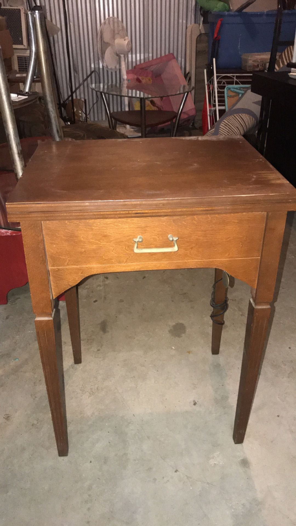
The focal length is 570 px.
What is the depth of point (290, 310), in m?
2.283
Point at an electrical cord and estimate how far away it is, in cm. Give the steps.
Pixel: (217, 305)
Opposite edges: (217, 280), (218, 324)
Span in the image = √((218 - 217)² + (324 - 280)²) = 44 px
Real span ≈ 14.5 cm
Depth = focal length × real span / span in the image = 570 × 14.5 / 44 = 187.8 cm
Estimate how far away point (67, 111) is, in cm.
499.3
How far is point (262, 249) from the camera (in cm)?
138.5
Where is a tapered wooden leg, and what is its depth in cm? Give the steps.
Pixel: (258, 321)
Opposite edges: (236, 442), (277, 212)
Span in the image = √((277 - 236)² + (442 - 212)²) = 234 px
Real span ≈ 60.5 cm
Depth = focal length × real span / span in the image = 570 × 60.5 / 234 = 147.4 cm
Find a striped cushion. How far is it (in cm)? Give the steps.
Pixel: (235, 125)
Opposite edges: (207, 132), (256, 121)
Span in the image = √((256 - 207)² + (132 - 121)²) = 50 px
Real span ≈ 30.0 cm
Depth = focal length × real span / span in the image = 570 × 30.0 / 50 = 342.0 cm
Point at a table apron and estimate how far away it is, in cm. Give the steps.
Pixel: (119, 245)
Opposite edges: (47, 251), (262, 240)
Span in the image = √((262 - 47)² + (251 - 240)²) = 215 px
Real span ≈ 51.8 cm
Depth = focal length × real span / span in the image = 570 × 51.8 / 215 = 137.3 cm
